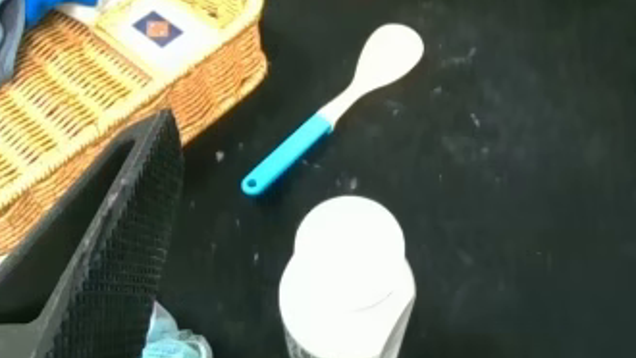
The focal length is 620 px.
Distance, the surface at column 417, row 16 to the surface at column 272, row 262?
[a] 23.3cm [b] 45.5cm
[a]
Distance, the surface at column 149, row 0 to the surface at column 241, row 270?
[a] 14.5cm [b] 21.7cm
[b]
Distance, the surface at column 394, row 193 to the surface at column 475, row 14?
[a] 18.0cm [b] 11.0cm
[a]
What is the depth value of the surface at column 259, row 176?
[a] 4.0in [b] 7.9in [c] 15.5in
[c]
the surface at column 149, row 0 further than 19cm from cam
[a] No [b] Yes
[b]
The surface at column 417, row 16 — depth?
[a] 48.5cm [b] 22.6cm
[a]
